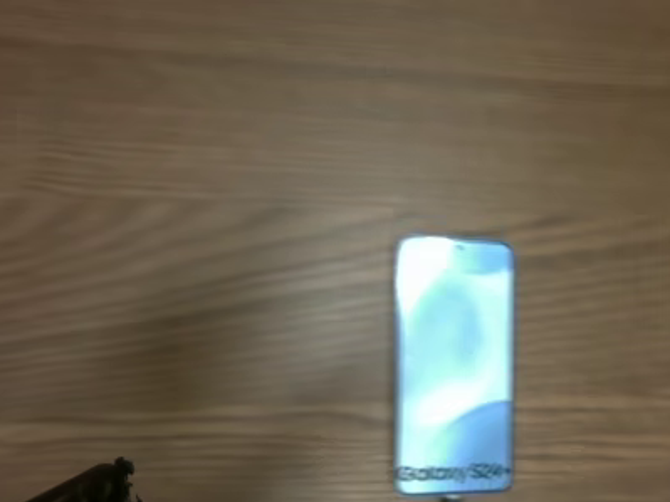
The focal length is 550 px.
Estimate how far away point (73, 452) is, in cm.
29.5
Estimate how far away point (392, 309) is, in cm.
33.9
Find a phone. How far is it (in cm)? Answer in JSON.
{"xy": [454, 271], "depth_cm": 34.0}
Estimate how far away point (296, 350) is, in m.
0.325
